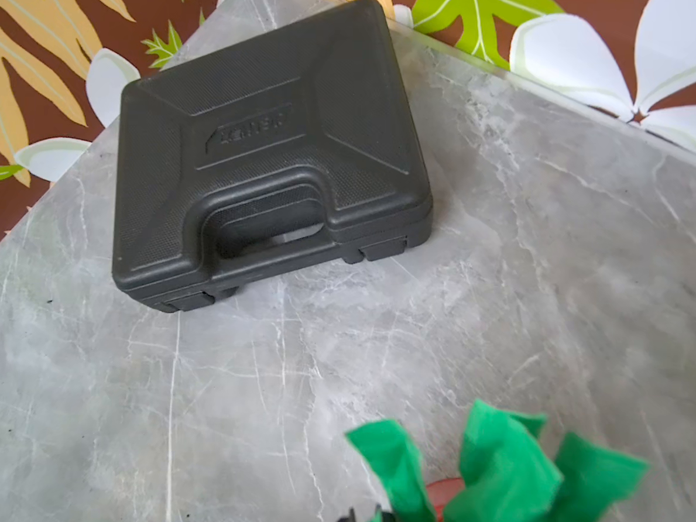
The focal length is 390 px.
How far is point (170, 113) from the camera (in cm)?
31.3
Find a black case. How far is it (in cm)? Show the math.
Pixel: (268, 142)
Edge pixels: (116, 197), (411, 117)
Span in pixels = √((411 − 116)² + (197 − 117)²) = 306 px
Physical span ≈ 22.4 cm
Distance from the camera = focal length × physical span ÷ span in pixels = 390 × 22.4 ÷ 306 = 28.5 cm
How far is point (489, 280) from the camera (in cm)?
28.6
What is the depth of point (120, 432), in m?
0.313
